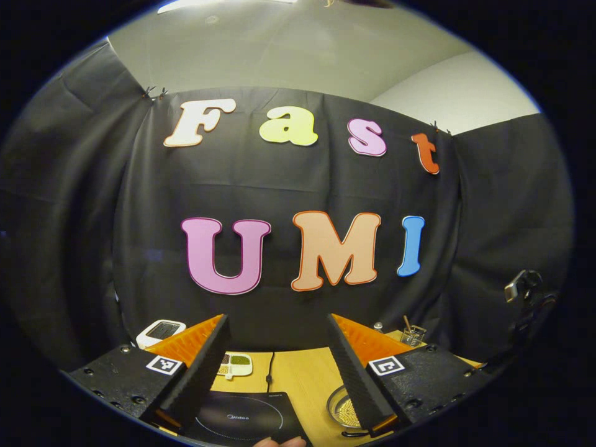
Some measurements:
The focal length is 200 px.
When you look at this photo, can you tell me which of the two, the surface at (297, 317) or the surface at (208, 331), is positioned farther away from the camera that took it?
The surface at (297, 317)
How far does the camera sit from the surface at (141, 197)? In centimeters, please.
56.2cm
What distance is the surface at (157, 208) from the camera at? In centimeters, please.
57.4cm
